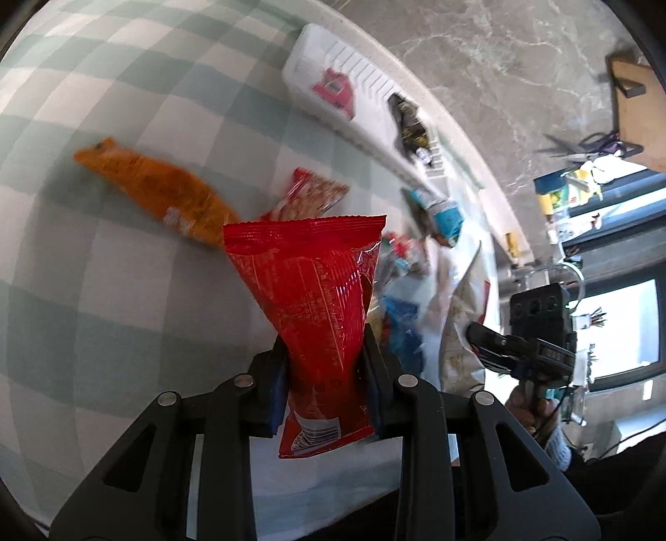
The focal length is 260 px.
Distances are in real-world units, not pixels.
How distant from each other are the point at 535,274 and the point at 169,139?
1186mm

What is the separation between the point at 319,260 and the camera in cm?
10.5

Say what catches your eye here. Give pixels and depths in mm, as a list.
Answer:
- orange packet [156,192]: 114 mm
- red bag [316,316]: 96 mm
- pink packet [310,196]: 185 mm

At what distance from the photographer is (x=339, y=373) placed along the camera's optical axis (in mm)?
93

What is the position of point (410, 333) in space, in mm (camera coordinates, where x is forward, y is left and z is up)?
(210, -74, -58)

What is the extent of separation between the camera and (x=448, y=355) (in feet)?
0.613

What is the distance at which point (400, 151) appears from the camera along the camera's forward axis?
325 mm

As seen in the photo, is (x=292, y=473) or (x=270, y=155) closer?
(x=292, y=473)

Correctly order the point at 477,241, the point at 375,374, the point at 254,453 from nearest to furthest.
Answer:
the point at 375,374, the point at 254,453, the point at 477,241

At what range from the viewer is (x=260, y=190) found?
0.581 ft

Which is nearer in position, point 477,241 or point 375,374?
point 375,374

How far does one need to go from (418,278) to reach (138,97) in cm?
32.7

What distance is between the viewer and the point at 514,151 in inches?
16.95

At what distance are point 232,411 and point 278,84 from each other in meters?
0.271

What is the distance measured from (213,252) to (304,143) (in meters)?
0.133

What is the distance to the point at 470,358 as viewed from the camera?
0.584 feet

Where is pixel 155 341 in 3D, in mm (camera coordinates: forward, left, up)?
(115, 93, -41)

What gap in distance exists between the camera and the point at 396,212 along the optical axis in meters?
0.282
